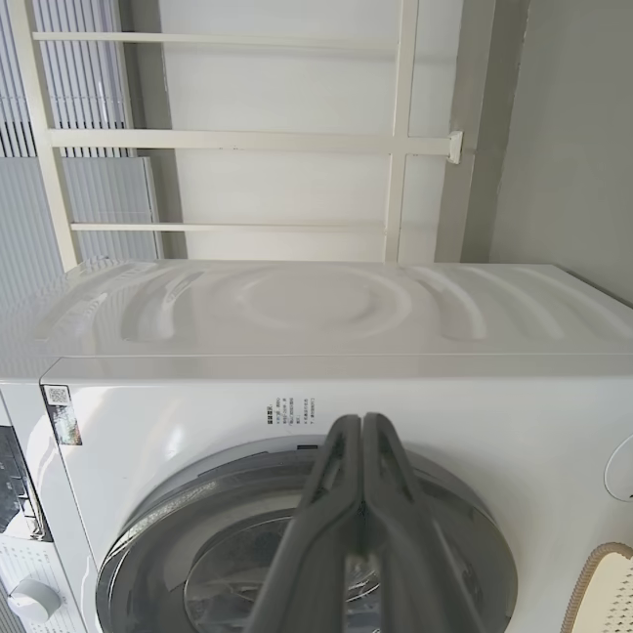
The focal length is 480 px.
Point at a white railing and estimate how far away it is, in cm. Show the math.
Position in the image: (398, 145)
Endpoints: (33, 134), (407, 125)
Apparent size = √((407 - 33)² + (134 - 125)²) = 374 px
Real size ≈ 74.2 cm
Distance from the camera = focal length · real size / apparent size = 480 · 74.2 / 374 = 95.2 cm
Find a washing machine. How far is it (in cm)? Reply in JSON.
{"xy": [137, 406], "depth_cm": 40.4}
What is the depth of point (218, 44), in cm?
96.8
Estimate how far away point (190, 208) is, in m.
1.089
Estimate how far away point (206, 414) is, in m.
0.411
